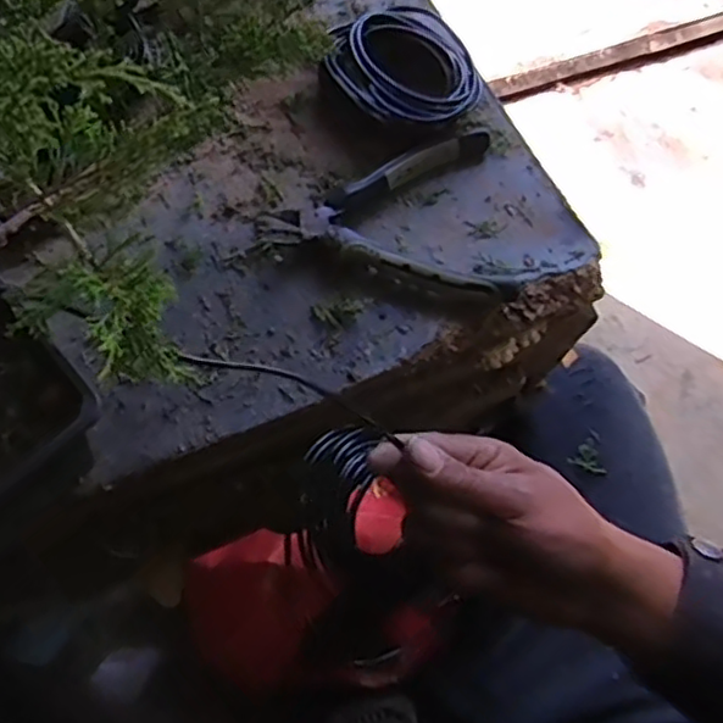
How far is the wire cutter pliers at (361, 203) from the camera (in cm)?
46.6
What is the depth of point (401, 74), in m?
0.483
